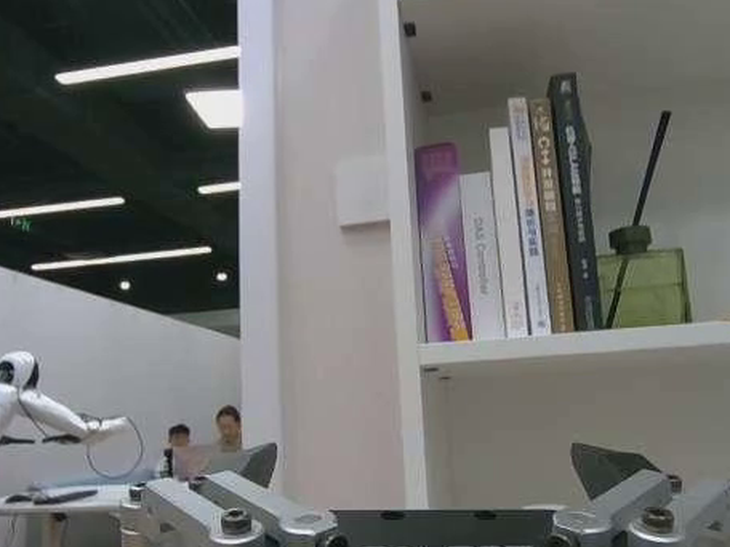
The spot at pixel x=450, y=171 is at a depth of 61 cm.
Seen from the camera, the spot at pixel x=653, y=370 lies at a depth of 70 cm.
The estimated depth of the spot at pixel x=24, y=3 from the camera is 437 cm.
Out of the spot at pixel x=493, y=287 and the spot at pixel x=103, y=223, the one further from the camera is the spot at pixel x=103, y=223.
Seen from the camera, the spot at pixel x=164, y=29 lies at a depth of 459 cm.
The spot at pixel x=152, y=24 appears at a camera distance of 461 cm.
